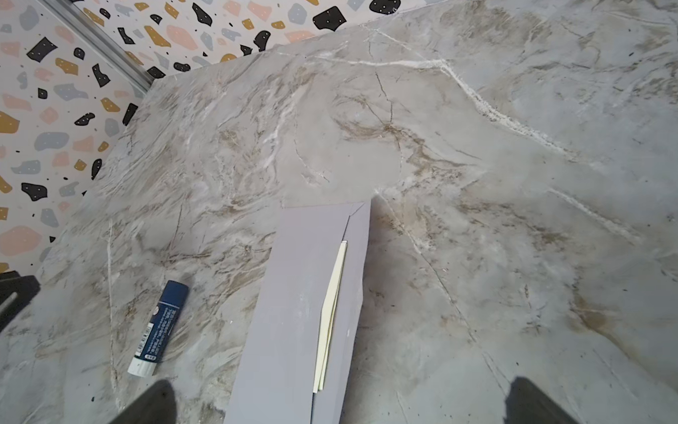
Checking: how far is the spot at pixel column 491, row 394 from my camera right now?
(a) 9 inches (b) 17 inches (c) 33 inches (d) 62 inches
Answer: (a)
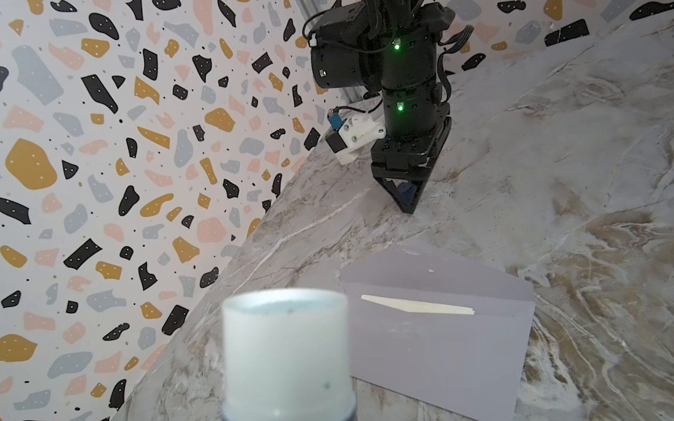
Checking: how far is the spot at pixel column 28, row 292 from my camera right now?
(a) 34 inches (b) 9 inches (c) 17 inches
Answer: (c)
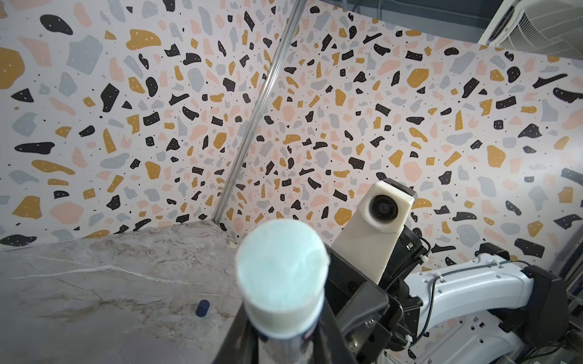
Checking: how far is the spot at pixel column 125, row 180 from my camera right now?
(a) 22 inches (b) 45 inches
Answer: (a)
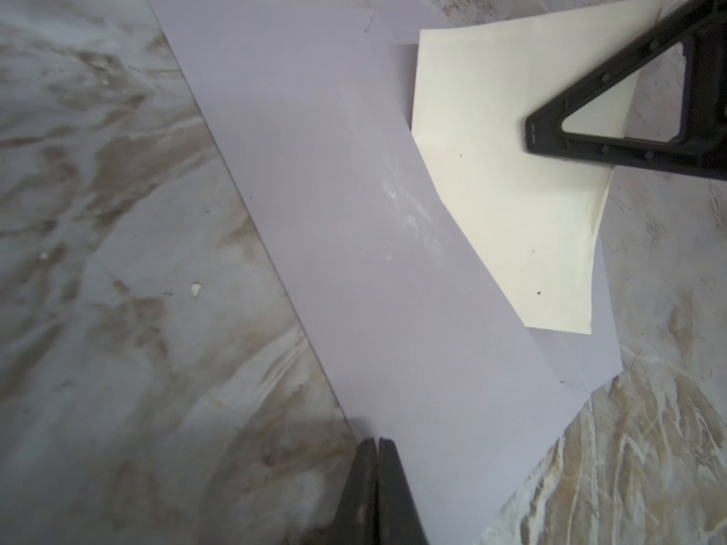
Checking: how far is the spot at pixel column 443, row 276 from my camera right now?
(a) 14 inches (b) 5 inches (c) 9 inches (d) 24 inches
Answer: (b)
